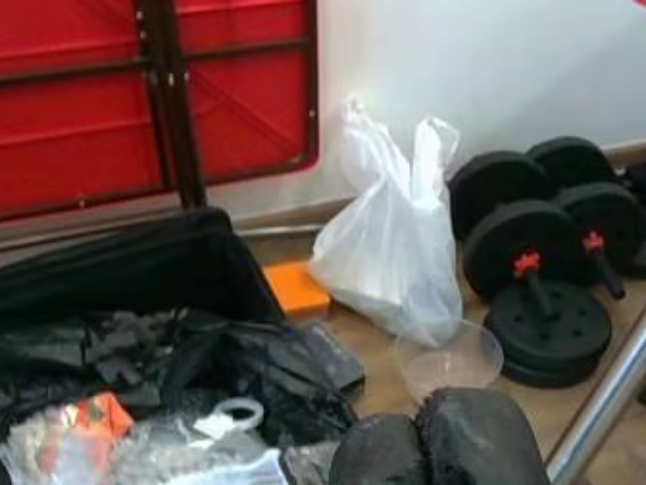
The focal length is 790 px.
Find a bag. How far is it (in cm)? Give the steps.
Position in the image: (385, 255)
Edges: (378, 322), (421, 122)
Size in the image = sqrt((421 - 378)**2 + (322 - 122)**2) = 205 px
Real size ~ 34.3 cm
Depth = focal length * real size / size in the image = 790 * 34.3 / 205 = 132.2 cm
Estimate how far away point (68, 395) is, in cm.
98.8
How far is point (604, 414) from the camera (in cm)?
38.2
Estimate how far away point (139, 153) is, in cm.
123.8
